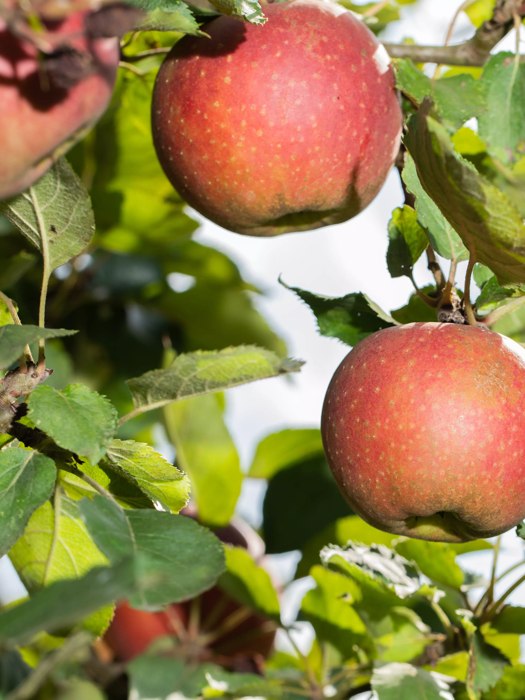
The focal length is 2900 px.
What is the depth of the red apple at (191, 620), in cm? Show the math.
Endpoints: (104, 634), (275, 632)
Physical span ≈ 5.9 cm
Span in the image = √((275 − 104)² + (634 − 632)²) = 171 px
Depth = focal length × physical span ÷ span in the image = 2900 × 5.9 ÷ 171 = 100.1 cm
